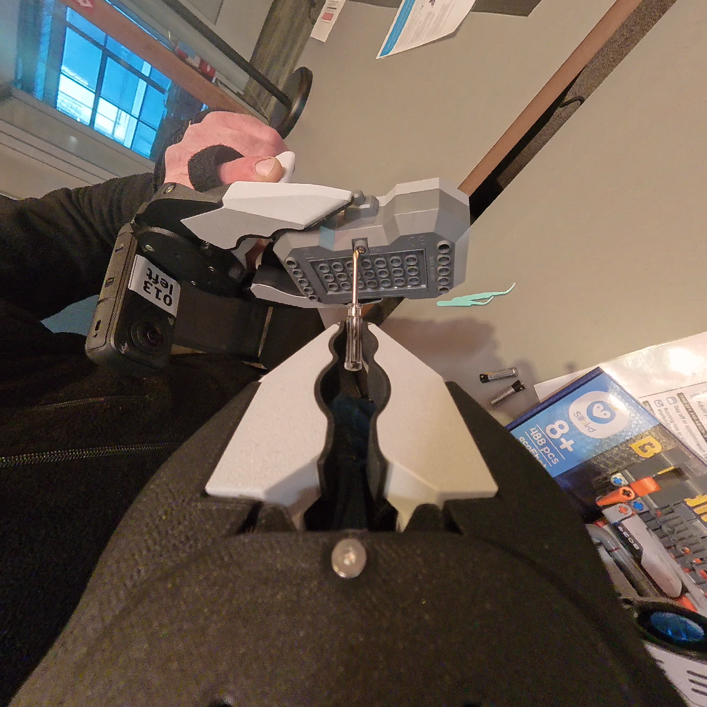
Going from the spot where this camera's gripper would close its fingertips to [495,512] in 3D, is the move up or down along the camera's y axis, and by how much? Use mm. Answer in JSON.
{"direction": "down", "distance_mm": 47}

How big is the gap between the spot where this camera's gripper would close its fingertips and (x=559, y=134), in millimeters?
513

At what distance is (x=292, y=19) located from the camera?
421.9 cm

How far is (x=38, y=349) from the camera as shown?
259 mm

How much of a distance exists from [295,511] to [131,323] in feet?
0.594

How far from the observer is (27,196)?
95.30 inches

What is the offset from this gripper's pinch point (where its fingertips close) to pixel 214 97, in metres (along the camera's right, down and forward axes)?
(-1.324, -2.421, 2.664)

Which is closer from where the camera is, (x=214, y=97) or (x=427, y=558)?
(x=427, y=558)

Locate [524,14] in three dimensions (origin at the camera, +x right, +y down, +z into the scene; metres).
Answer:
(0.250, -0.497, 0.434)

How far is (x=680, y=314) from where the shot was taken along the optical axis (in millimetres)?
305

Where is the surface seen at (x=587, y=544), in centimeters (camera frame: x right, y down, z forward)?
(4.4, 3.6, 5.5)

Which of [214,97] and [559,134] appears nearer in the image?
[559,134]

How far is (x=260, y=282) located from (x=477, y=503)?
0.195m

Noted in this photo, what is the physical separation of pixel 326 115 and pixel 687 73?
803mm

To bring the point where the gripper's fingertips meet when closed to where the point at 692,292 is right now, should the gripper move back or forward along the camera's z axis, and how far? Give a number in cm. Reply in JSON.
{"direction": "forward", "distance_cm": 14.9}

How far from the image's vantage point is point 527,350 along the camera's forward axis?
1.332 ft

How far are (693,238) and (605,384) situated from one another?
0.604ft

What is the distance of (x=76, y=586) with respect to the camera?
17.3cm

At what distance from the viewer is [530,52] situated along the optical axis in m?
0.415

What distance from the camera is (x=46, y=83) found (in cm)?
339.5

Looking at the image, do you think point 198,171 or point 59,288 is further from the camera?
point 59,288

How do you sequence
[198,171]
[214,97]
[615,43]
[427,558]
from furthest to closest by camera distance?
[214,97] > [615,43] > [198,171] > [427,558]

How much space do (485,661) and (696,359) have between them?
0.406 metres

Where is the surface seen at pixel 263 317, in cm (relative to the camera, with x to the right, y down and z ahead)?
(-47.8, -18.8, 157.3)

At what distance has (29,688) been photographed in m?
0.040

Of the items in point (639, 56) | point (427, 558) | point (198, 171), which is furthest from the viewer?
point (639, 56)

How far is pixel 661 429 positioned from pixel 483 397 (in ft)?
0.636
